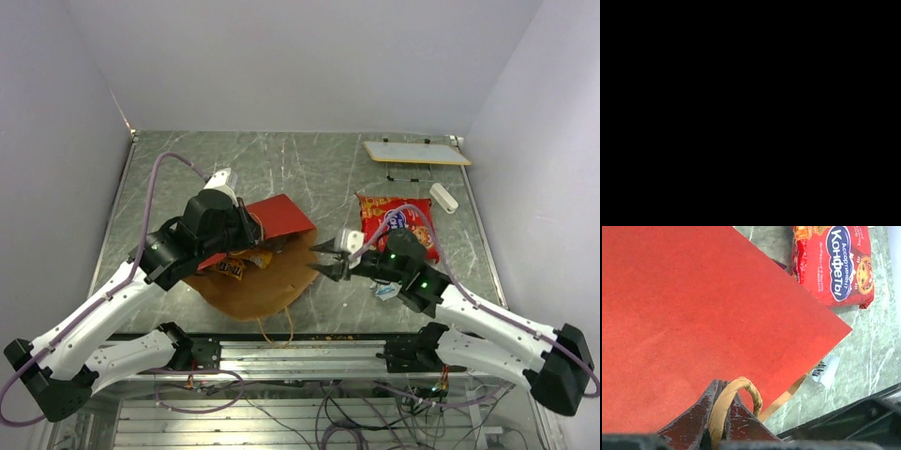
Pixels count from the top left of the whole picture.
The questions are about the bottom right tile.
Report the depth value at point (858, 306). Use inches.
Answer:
Approximately 24.6 inches.
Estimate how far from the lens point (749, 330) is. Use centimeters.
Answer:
Maybe 19.0 centimeters.
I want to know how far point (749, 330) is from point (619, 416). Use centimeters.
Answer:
About 9.5 centimeters, straight-line.
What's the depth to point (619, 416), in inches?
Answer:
6.0 inches, roughly.
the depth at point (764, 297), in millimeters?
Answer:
The camera is 212 millimeters from point (764, 297).
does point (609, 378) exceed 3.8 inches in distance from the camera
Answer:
Yes.
